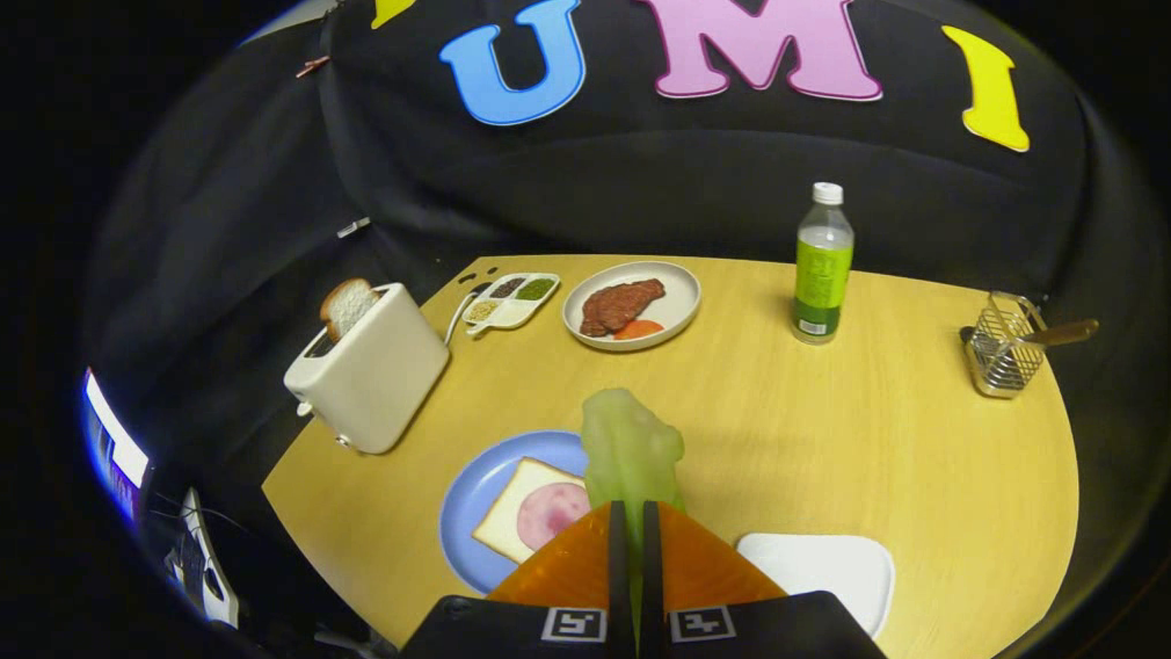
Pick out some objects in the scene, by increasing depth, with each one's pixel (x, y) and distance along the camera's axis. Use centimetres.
- white bread slice: [497, 530], 30.0 cm
- pink ham slice: [551, 508], 31.0 cm
- blue plate: [470, 497], 33.7 cm
- green plastic bottle: [826, 237], 33.7 cm
- white bread slice: [347, 303], 37.4 cm
- white toaster: [366, 385], 37.5 cm
- brown steak: [608, 310], 52.0 cm
- white round plate: [681, 303], 54.1 cm

